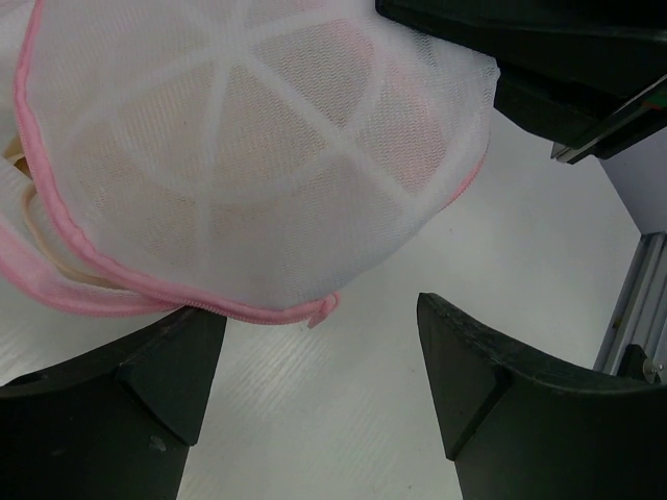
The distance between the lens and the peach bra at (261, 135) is eleven centimetres.
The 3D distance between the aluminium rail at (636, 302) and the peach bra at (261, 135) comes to fifty-seven centimetres.
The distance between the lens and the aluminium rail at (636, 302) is fifty-one centimetres.
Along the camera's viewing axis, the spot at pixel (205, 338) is thirteen centimetres out.
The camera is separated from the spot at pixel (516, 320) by thirty-eight centimetres.
